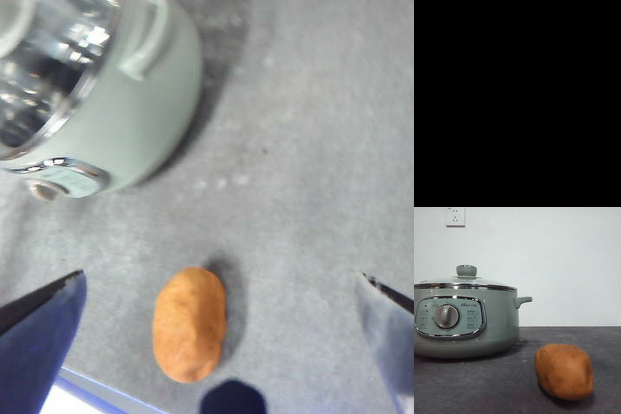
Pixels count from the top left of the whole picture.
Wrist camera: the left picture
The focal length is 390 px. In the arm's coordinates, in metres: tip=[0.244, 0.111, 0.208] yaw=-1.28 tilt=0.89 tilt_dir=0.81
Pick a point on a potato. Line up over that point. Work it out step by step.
Potato: at (189, 323)
Going straight down, the gripper lands at: (366, 324)
Offset right in the picture ≈ -0.127 m
Offset up in the picture ≈ 0.000 m
Picture right, in the arm's axes = (cos(yaw), sin(yaw)) = (cos(-1.28), sin(-1.28)) = (0.287, -0.958)
Picture up, in the arm's axes = (-sin(yaw), cos(yaw)) = (0.958, 0.287)
Move = offset right · picture right + offset up · picture up = -0.127 · (0.287, -0.958) + 0.000 · (0.958, 0.287) = (-0.036, 0.122) m
New position = tip + move = (0.244, 0.111) + (-0.036, 0.122) = (0.208, 0.233) m
Length of the move = √((-0.036)² + 0.122²) = 0.127 m
Already lined up (within 0.02 m)? 0.127 ≥ 0.02, so no
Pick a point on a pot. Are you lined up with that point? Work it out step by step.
Pot: at (88, 96)
Going straight down, the gripper lands at: (366, 324)
Offset right in the picture ≈ -0.173 m
Offset up in the picture ≈ 0.178 m
Picture right, in the arm's axes = (cos(yaw), sin(yaw)) = (cos(-1.28), sin(-1.28)) = (0.287, -0.958)
Picture up, in the arm's axes = (-sin(yaw), cos(yaw)) = (0.958, 0.287)
Move = offset right · picture right + offset up · picture up = -0.173 · (0.287, -0.958) + 0.178 · (0.958, 0.287) = (0.121, 0.217) m
New position = tip + move = (0.244, 0.111) + (0.121, 0.217) = (0.365, 0.328) m
Length of the move = √(0.121² + 0.217²) = 0.248 m
Lined up (within 0.02 m)? 0.248 ≥ 0.02, so no
